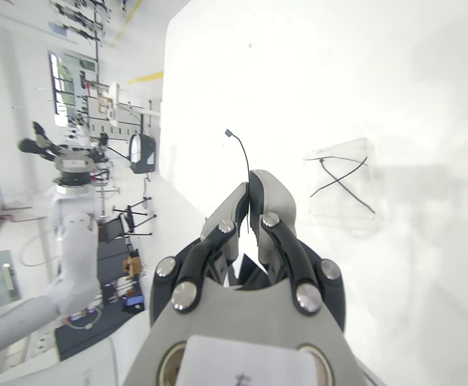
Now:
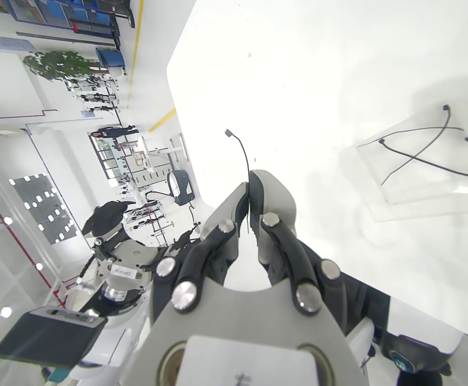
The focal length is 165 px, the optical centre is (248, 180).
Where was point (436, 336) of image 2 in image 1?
hidden
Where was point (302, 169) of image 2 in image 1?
[258, 167]
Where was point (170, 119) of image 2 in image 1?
[156, 80]
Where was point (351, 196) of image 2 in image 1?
hidden
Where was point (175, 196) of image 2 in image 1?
[133, 161]
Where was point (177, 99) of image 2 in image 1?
[168, 58]
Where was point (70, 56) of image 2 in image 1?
out of view
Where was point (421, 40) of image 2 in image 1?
[370, 90]
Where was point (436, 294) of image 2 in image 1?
hidden
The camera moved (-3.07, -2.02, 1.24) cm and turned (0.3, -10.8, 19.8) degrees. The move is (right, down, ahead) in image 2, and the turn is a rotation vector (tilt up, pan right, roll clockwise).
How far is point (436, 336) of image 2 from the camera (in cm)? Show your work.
Same point in image 1: hidden, so can't triangulate
Depth by eye ~ 48.1 cm
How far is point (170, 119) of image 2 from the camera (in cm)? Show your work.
Same point in image 1: (156, 80)
Lens distortion: small
Without the rotation = (156, 80) rotated by (-0.3, 10.8, -19.8) degrees = (168, 119)
Disparity in x = 168 - 170 = -2 px, too small to triangulate
Depth by eye ~ 291.6 cm
